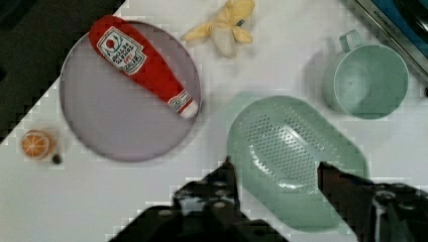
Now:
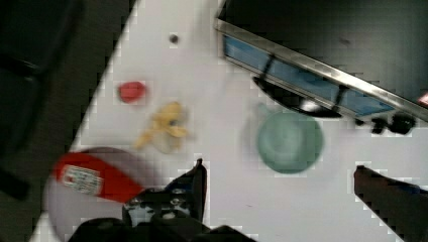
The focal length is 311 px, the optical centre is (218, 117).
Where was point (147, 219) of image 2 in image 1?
on the gripper
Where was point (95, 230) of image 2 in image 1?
on the gripper
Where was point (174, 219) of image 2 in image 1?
on the gripper
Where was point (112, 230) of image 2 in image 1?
on the gripper
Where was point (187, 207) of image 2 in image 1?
on the gripper
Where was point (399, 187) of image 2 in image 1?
on the gripper
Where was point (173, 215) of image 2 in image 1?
on the gripper
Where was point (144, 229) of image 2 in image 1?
on the gripper
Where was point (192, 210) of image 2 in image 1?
on the gripper
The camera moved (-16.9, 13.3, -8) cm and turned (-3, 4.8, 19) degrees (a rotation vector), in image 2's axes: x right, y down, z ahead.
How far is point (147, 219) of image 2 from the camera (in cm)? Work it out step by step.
Match in image 1: it moves with the camera, so can't triangulate
Depth by eye ≈ 10.6 cm
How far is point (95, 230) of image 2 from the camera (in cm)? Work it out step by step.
Match in image 1: it moves with the camera, so can't triangulate
Depth by eye ≈ 9.4 cm
